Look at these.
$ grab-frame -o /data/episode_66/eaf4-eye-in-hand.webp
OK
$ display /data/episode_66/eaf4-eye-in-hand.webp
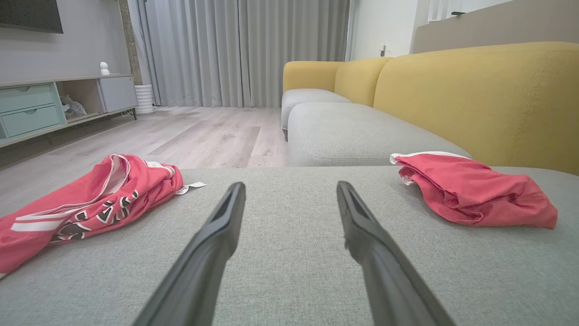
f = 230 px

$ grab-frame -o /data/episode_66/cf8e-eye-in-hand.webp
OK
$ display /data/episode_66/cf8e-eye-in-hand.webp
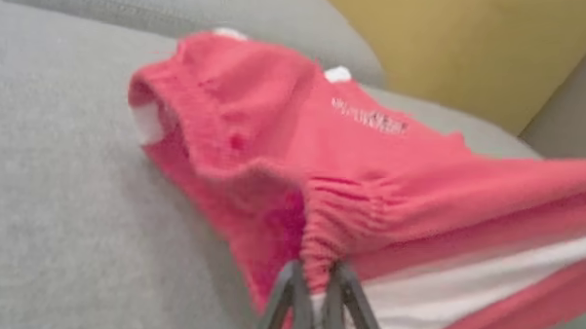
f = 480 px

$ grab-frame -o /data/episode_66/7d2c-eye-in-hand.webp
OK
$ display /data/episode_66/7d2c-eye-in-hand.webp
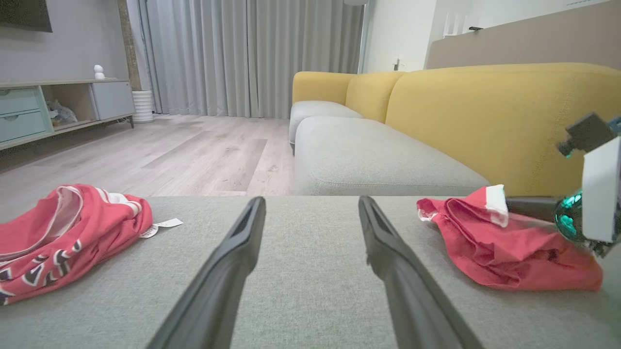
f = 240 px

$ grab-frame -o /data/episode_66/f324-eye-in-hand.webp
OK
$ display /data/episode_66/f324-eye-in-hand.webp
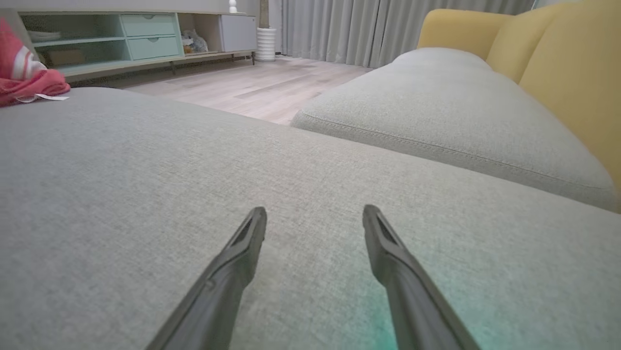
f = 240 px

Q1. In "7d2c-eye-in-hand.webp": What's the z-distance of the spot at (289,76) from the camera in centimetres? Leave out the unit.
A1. 342.1

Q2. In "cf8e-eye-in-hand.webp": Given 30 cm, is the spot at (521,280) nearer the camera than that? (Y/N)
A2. Y.

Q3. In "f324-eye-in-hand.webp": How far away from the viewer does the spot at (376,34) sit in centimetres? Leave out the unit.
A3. 299.0

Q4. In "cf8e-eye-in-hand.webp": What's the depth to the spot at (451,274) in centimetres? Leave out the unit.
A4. 15.2

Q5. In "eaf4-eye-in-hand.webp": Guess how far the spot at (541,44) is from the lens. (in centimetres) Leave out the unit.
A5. 63.1

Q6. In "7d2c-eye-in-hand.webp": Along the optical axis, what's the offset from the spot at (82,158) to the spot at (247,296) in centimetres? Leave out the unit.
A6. -138.1

